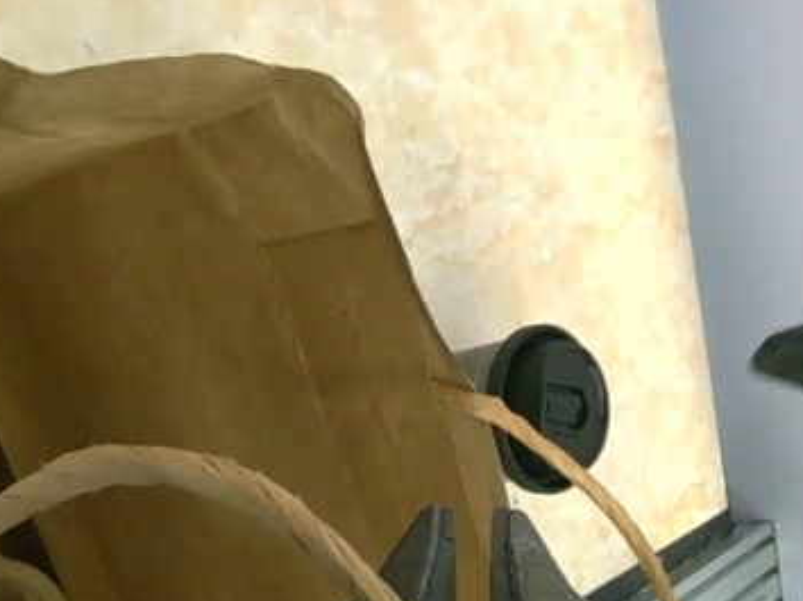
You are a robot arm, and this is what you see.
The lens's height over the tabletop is 16.1 in.
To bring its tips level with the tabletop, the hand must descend 12.1 in.
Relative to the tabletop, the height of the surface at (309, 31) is 0.0 in.
